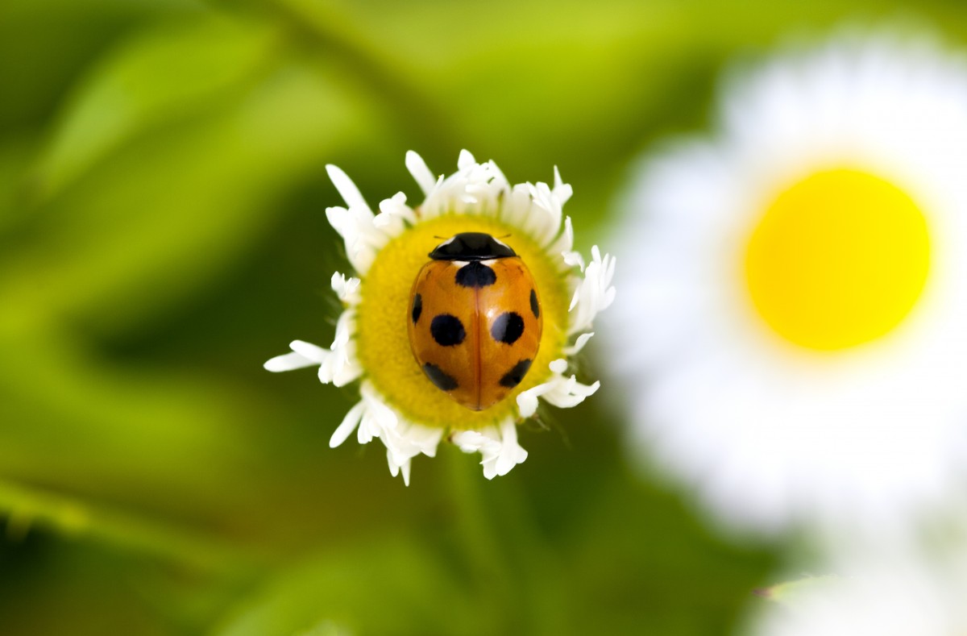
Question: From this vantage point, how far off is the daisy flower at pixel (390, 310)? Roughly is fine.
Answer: roughly 0.06 m

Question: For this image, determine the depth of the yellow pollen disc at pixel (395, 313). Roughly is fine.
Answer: roughly 0.06 m

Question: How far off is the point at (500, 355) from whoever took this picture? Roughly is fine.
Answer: roughly 0.06 m

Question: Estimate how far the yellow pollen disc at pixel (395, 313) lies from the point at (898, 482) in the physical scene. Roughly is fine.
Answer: roughly 0.04 m

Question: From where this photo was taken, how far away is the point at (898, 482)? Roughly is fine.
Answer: roughly 0.09 m

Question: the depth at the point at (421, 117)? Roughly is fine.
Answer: roughly 0.09 m

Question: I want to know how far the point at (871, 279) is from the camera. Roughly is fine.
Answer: roughly 0.09 m

